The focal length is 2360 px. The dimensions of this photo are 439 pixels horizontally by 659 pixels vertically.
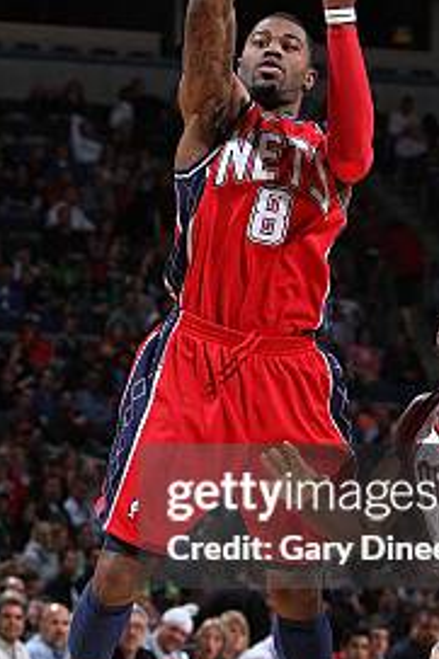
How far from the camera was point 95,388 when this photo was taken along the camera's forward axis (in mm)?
19238

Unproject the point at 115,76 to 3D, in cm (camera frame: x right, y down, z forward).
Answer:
(-114, -277, 2572)

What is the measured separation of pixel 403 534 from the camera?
8459 millimetres

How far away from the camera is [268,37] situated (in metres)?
7.06

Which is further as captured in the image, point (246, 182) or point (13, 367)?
point (13, 367)

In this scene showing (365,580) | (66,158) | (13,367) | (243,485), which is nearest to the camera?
(243,485)

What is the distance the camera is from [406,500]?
290 inches

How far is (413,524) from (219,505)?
1365 millimetres

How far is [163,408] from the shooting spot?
700cm

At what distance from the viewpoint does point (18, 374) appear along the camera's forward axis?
757 inches

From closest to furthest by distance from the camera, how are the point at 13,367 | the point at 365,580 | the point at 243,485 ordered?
the point at 243,485 → the point at 365,580 → the point at 13,367

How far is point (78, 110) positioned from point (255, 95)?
1710 centimetres

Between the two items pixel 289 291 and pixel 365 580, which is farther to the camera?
pixel 365 580

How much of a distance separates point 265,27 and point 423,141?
1843 cm

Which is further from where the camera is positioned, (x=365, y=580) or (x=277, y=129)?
(x=365, y=580)

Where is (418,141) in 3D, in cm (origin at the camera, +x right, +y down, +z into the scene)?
(213, -202, 2527)

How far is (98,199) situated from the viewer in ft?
74.4

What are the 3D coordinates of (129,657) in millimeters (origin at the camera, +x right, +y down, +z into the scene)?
(-517, 1896, 13687)

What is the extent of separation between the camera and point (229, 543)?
384 inches

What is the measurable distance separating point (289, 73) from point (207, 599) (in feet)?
28.9

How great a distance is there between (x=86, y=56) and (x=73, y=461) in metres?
9.44

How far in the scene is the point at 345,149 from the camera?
273 inches

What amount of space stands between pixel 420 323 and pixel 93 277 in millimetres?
3624
